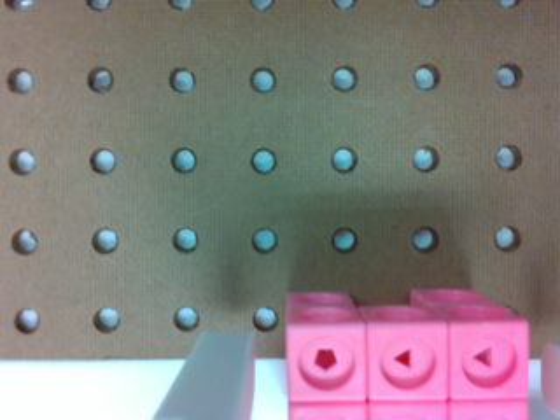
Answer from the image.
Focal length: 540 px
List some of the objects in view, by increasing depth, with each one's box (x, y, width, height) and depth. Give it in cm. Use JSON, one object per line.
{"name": "pink plastic cube", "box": [285, 306, 81, 96], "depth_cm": 13.1}
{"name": "pink plastic cube", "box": [359, 304, 89, 97], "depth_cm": 13.1}
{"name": "pink plastic cube", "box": [434, 304, 96, 97], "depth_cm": 13.1}
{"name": "pink plastic cube", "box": [410, 289, 89, 17], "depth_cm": 16.2}
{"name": "pink plastic cube", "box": [287, 292, 68, 14], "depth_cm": 16.2}
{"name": "brown pegboard", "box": [0, 0, 560, 359], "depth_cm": 16.9}

